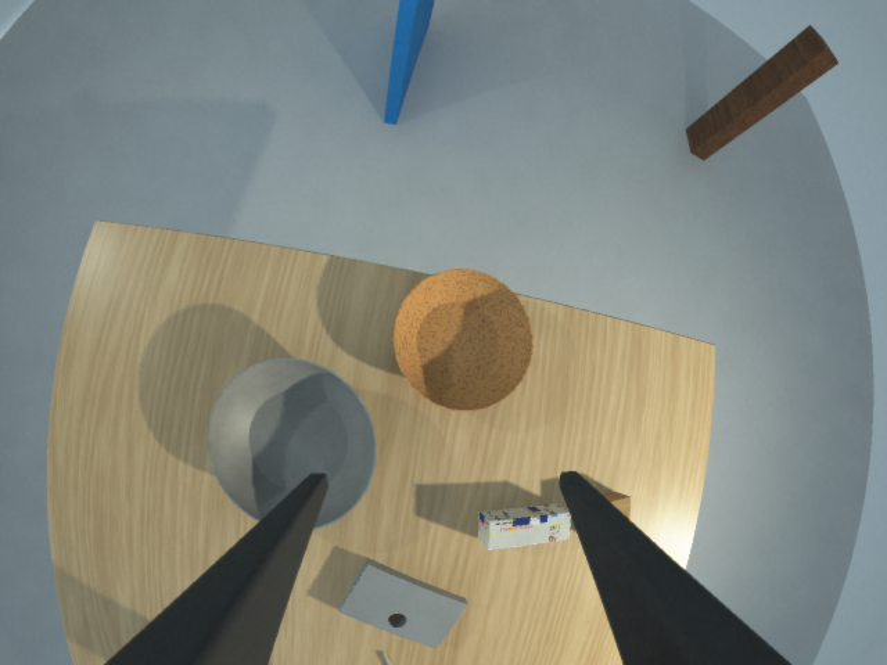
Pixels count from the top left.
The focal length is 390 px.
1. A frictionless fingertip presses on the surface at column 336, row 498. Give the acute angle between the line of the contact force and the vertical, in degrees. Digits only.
54
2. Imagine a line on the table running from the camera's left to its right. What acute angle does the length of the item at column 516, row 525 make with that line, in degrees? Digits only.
1
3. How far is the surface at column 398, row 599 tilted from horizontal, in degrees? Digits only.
0
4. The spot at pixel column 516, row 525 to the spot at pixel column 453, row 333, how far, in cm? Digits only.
18
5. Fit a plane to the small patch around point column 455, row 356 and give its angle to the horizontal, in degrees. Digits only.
0
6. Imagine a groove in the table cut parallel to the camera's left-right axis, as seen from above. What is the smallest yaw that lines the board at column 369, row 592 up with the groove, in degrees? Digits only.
29
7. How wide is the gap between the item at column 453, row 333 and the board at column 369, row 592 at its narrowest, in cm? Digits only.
16
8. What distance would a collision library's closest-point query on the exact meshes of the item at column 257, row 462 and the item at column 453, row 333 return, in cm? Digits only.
4
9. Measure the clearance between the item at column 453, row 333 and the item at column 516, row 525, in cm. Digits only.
10
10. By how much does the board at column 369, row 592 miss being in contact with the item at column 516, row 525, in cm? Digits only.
6
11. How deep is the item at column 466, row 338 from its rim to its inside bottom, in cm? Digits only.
3
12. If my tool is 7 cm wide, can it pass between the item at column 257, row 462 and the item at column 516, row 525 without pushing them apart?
yes
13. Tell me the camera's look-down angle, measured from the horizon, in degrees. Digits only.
75
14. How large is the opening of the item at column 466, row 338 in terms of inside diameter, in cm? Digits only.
12
